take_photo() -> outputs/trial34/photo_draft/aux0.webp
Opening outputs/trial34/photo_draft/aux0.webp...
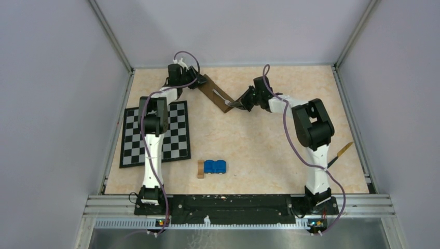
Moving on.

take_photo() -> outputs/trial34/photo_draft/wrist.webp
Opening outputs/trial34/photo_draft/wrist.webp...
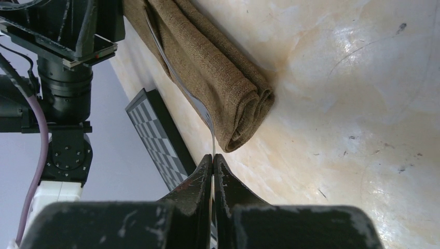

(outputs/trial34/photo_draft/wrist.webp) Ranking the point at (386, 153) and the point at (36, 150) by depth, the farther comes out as the point at (36, 150).
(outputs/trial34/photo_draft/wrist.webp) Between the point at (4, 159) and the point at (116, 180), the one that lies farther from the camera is the point at (116, 180).
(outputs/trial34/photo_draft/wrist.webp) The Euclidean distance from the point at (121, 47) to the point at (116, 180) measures 42.4 centimeters.
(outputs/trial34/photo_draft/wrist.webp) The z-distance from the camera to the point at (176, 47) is 18.7 centimeters.
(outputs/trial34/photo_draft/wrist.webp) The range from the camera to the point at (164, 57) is 20.9 centimeters.
